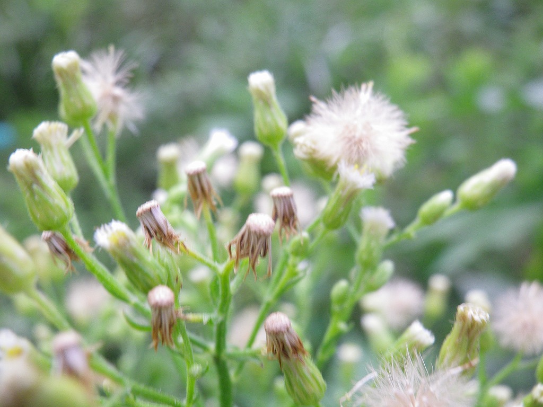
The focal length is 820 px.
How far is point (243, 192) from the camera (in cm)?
8.9
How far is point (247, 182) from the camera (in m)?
0.09
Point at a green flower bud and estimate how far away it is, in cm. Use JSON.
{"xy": [40, 191], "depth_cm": 5.7}
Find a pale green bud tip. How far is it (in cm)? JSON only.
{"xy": [485, 184], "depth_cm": 7.3}
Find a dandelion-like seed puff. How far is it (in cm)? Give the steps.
Position in the image: (354, 132)
Edge pixels: (289, 130), (414, 131)
Size in the image = sqrt((414 - 289)^2 + (131 - 130)^2) = 125 px
True size: about 1.0 cm
Distance = focal length * true size / size in the image = 820 * 1.0 / 125 = 6.6 cm
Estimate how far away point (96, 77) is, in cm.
7.8
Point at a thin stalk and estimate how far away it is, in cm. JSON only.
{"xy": [97, 269], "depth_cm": 5.7}
